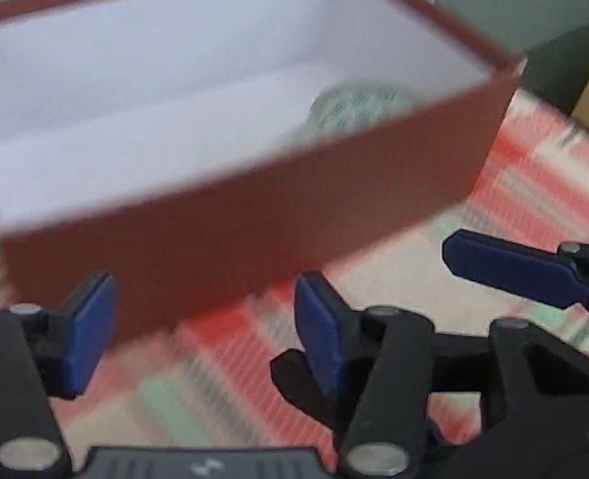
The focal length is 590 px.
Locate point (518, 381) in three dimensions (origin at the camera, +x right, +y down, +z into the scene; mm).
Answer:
(34, 22, 82)

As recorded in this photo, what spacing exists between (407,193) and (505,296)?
8.6cm

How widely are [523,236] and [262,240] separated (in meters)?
0.187

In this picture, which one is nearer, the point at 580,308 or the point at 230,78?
the point at 580,308

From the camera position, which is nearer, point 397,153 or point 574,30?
point 397,153

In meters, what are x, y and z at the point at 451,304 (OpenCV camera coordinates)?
(0.088, 0.038, 0.324)

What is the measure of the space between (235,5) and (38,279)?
25.6 centimetres

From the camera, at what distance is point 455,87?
1.145 feet

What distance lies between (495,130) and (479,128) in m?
0.022

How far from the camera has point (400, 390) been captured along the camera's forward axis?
0.081 metres

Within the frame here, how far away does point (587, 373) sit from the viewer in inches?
3.28

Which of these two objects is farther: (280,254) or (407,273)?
(407,273)

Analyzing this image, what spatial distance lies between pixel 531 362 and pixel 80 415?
0.219 metres

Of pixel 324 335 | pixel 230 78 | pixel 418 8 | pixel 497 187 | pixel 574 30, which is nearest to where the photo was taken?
pixel 324 335

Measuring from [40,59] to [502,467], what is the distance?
0.347 meters

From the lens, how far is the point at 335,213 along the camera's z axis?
289mm

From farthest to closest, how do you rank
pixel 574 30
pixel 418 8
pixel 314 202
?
pixel 574 30 → pixel 418 8 → pixel 314 202

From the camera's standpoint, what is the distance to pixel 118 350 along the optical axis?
27.9 centimetres

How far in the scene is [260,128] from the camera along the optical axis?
0.410 meters

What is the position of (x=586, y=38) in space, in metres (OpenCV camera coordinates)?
(0.656, -0.405, 1.132)

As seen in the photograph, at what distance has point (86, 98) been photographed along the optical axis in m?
0.370

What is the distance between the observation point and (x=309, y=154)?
0.237m

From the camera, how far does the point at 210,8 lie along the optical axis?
0.374 meters
